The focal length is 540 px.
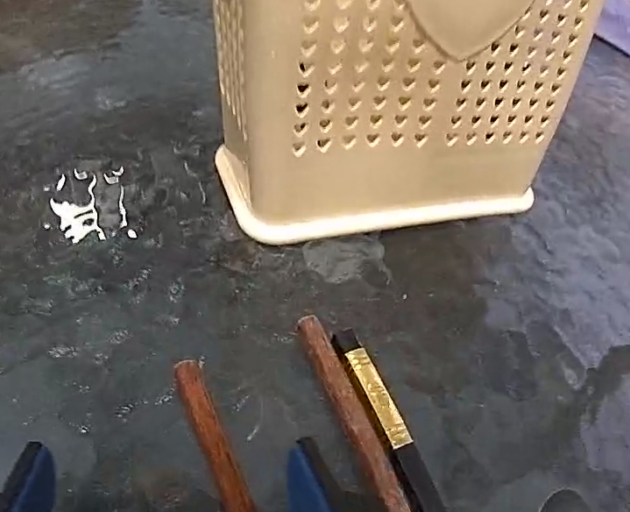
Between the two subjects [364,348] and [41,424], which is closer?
[41,424]

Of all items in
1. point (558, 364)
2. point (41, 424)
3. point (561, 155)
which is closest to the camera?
point (41, 424)

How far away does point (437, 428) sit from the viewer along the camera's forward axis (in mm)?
149

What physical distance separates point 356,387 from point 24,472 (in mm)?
92

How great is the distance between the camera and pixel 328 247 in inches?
7.71

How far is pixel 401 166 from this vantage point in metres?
0.188

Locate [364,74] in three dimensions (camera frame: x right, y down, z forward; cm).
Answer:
(1.7, -5.4, 15.5)

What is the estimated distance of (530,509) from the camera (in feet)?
0.440

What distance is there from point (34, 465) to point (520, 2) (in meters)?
0.184

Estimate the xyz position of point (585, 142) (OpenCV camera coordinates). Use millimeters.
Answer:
(168, -70, 293)

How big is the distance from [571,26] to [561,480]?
14.6 cm

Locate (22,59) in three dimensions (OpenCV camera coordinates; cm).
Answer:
(-18.2, -13.5, 29.8)

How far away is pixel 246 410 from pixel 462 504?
0.220 ft

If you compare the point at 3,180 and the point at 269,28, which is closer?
the point at 269,28

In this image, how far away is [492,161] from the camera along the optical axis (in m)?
0.202

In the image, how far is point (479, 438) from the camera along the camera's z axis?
149mm

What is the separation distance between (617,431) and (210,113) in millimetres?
223

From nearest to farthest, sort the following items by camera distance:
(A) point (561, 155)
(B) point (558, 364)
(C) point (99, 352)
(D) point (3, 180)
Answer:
(C) point (99, 352) → (B) point (558, 364) → (D) point (3, 180) → (A) point (561, 155)

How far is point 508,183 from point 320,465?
0.155 metres

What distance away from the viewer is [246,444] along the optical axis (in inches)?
5.41

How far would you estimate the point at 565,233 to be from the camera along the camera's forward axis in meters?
0.225

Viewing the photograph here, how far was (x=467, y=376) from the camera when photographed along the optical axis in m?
0.164

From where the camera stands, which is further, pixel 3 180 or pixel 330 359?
pixel 3 180
